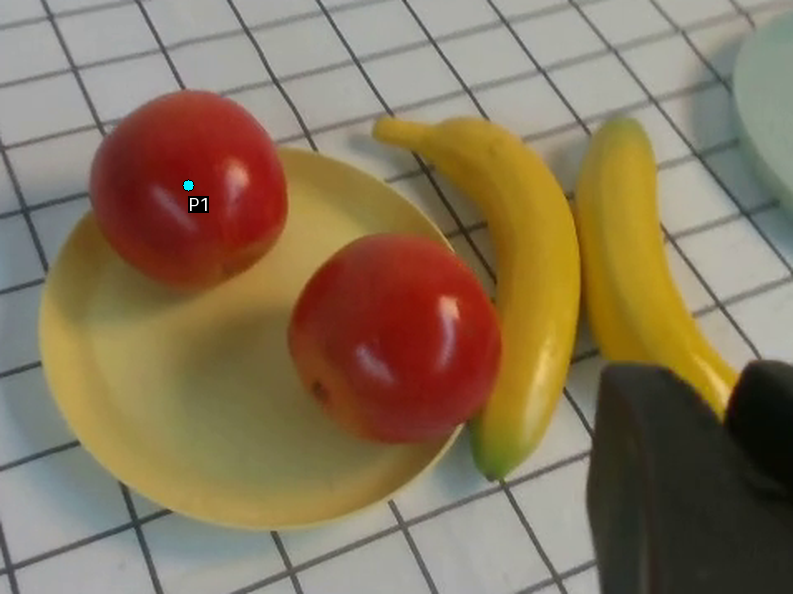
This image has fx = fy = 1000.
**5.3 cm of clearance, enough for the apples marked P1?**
no

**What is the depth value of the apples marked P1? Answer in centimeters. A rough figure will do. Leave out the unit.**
39

